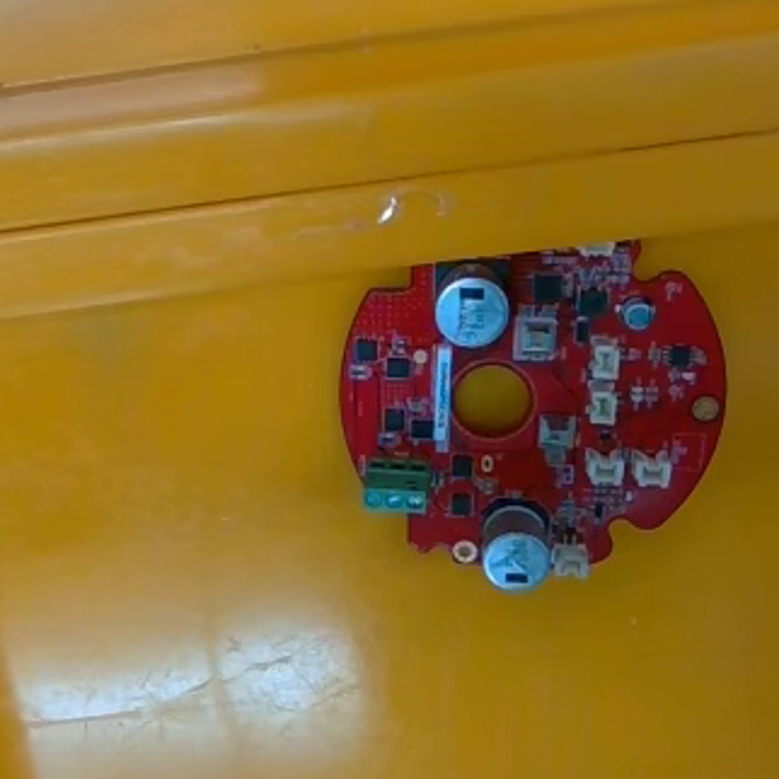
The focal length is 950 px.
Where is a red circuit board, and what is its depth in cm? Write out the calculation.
Position in the image: (671, 388)
Edge pixels: (343, 432), (723, 389)
Apparent span = √((723 - 343)² + (432 - 389)²) = 382 px
Real span ≈ 9.1 cm
Depth = focal length × real span / apparent span = 950 × 9.1 / 382 = 22.6 cm
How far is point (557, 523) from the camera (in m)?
0.239
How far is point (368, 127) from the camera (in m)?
0.154
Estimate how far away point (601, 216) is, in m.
0.159
